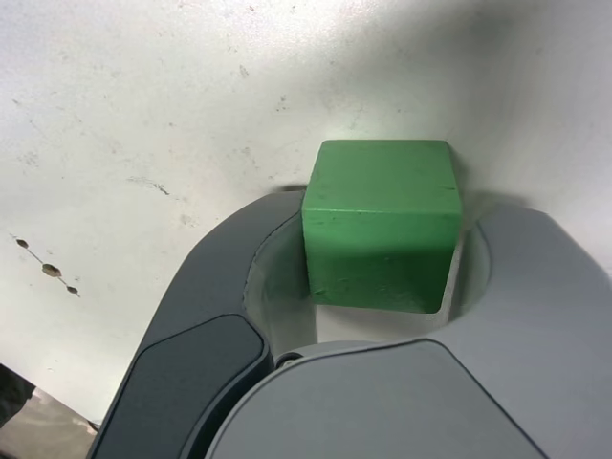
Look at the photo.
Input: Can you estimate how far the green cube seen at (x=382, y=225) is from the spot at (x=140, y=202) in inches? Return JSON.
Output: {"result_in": 4.4}
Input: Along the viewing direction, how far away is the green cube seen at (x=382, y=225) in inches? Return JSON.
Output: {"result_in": 3.7}
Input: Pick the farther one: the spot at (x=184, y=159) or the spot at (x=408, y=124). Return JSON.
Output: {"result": "spot at (x=184, y=159)"}
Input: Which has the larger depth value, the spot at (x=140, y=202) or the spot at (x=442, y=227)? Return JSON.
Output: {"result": "spot at (x=140, y=202)"}
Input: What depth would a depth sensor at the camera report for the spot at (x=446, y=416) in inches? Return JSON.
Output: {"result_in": 2.0}
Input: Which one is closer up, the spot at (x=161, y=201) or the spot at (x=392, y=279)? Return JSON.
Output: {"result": "spot at (x=392, y=279)"}
